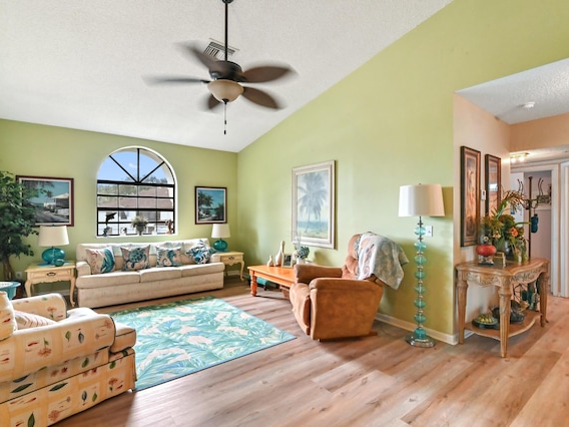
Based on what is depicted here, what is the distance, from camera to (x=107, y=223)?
5425 mm

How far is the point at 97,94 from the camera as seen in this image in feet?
13.2

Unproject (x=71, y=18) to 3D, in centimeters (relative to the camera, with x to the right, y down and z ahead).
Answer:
(-189, -173, 278)

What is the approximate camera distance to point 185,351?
9.74ft

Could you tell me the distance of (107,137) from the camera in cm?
528

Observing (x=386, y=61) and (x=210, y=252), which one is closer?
(x=386, y=61)

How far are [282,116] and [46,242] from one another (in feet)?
12.9

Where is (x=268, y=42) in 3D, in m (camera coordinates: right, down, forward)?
(-0.16, -1.86, 3.33)

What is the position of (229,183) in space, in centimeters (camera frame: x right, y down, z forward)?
(-117, -64, 663)

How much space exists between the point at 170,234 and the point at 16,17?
3.82 meters

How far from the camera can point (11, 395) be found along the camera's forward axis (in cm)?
182

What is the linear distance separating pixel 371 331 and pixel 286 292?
168 cm

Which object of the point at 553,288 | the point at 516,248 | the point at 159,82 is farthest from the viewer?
the point at 553,288

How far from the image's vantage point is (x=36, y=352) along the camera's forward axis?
1830mm

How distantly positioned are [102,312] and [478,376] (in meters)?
4.39

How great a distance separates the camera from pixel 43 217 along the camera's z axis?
480 cm

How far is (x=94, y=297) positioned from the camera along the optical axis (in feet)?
14.2

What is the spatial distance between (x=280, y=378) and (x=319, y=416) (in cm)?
54

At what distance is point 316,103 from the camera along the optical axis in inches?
184

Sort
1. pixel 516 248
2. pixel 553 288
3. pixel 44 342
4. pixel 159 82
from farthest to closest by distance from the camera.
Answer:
pixel 553 288
pixel 516 248
pixel 159 82
pixel 44 342

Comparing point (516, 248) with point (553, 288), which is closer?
point (516, 248)

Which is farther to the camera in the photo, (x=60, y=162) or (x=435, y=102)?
(x=60, y=162)

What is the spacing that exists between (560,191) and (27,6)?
6774 mm
